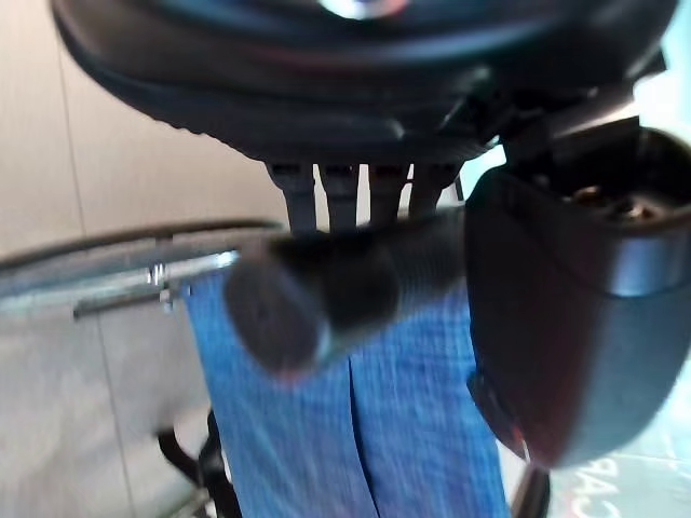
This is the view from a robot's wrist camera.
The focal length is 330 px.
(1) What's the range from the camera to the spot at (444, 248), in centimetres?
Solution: I'd say 9.3 cm.
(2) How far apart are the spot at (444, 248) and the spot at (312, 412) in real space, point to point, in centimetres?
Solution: About 23.4 cm.
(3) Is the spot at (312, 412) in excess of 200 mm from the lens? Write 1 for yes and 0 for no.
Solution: 1
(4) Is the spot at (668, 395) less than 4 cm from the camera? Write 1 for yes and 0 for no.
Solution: 0
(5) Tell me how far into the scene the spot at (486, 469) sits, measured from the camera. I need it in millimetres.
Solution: I'd estimate 192 mm.
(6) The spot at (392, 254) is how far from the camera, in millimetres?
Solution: Close to 82 mm.
